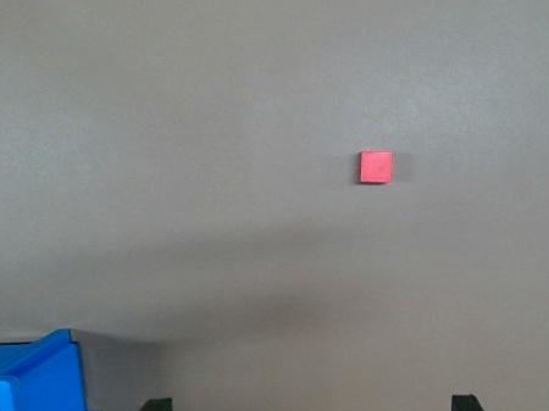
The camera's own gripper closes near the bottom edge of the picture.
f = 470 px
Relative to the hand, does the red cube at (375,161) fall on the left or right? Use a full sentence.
The red cube at (375,161) is positioned to the gripper's right.
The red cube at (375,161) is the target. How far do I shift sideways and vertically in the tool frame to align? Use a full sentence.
To center the red cube at (375,161) on the tool axis, the gripper moves 1.9 in to the right and 3.8 in up.
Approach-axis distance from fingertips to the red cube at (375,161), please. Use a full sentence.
To be level with the red cube at (375,161), the gripper must still advance 15.4 in.
